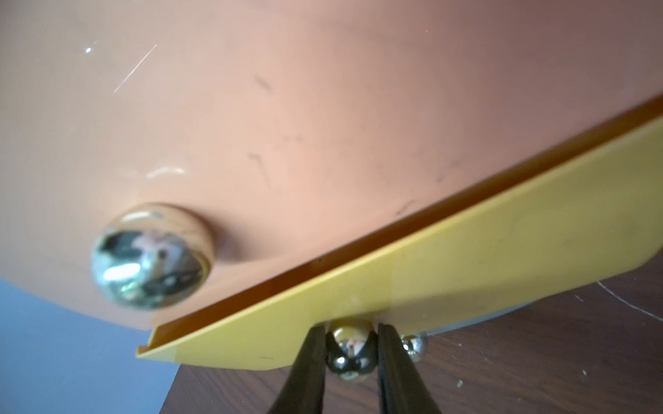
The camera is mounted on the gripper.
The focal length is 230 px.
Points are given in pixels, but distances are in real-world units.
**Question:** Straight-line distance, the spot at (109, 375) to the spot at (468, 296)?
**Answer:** 562 millimetres

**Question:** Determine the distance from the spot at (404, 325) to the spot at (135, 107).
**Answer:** 110 millimetres

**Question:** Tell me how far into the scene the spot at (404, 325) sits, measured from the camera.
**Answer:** 103 millimetres

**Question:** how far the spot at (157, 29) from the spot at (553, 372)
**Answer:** 239 millimetres

